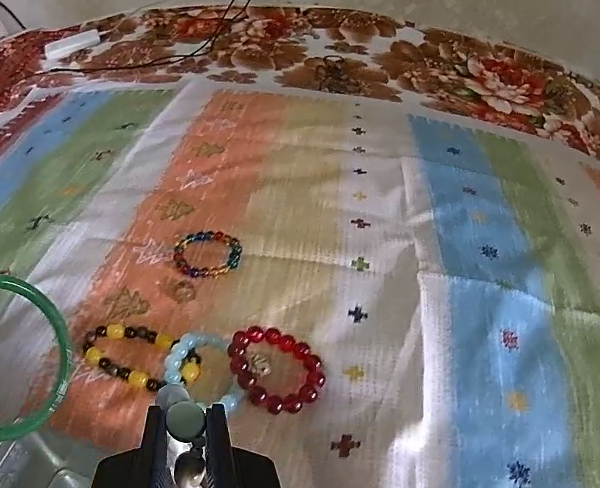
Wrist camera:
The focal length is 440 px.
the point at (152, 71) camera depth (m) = 0.801
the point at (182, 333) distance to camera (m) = 0.329
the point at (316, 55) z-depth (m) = 0.853
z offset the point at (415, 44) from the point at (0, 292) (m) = 0.537
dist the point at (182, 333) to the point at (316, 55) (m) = 0.710
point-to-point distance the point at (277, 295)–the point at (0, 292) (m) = 0.257
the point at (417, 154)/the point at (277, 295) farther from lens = point at (417, 154)
